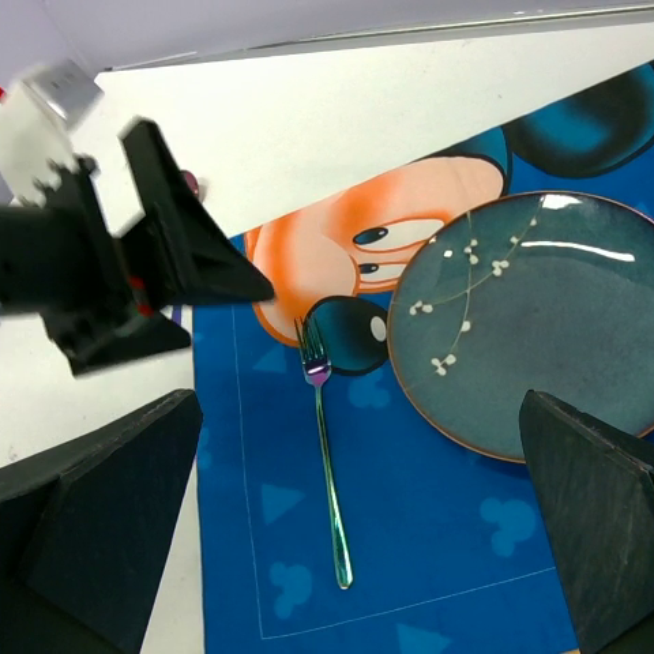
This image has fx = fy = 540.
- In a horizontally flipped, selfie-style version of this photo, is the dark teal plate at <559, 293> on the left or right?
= left
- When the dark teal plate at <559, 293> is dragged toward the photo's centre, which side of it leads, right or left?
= left
